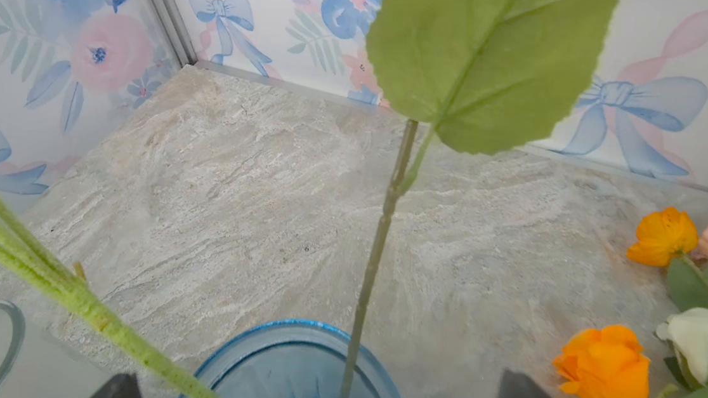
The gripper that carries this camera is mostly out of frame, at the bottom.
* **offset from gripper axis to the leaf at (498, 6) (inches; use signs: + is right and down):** 2.1, -2.7
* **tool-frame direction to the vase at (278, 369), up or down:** down
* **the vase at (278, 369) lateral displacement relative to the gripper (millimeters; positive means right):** -17
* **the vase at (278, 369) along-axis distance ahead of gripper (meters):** 0.072
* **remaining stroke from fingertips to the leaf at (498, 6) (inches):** 2.5
